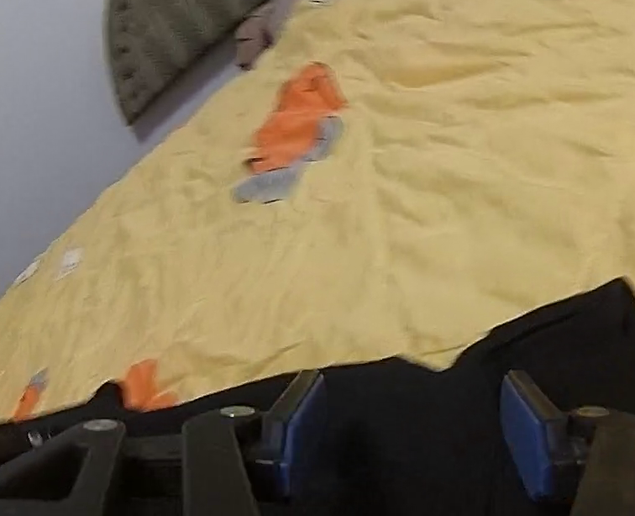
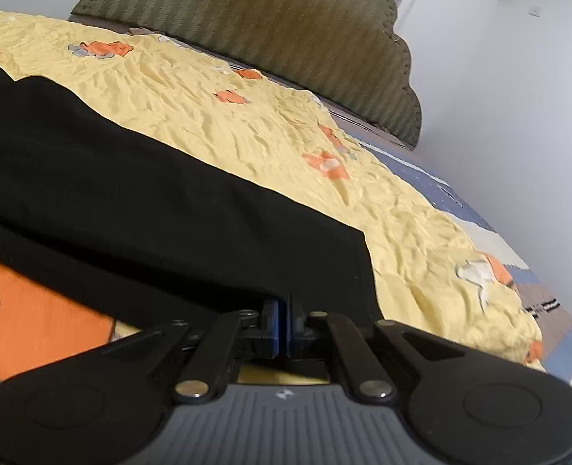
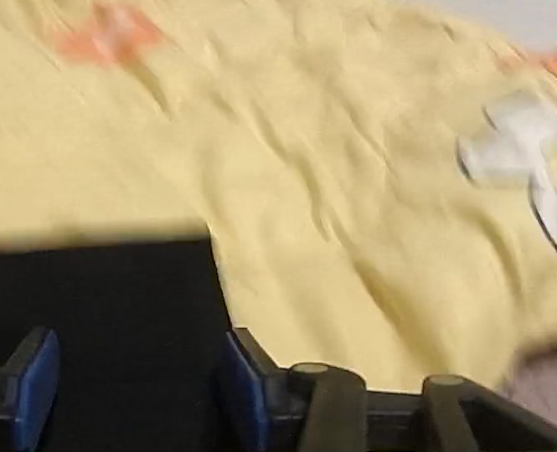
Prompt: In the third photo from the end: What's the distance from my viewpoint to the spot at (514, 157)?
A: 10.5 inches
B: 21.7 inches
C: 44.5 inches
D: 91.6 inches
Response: A

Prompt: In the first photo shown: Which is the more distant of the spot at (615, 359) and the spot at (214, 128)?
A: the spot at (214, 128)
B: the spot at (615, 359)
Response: A

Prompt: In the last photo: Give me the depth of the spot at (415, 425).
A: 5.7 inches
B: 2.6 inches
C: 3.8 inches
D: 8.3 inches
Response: C

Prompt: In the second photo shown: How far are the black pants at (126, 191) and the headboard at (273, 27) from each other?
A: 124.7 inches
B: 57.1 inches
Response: B

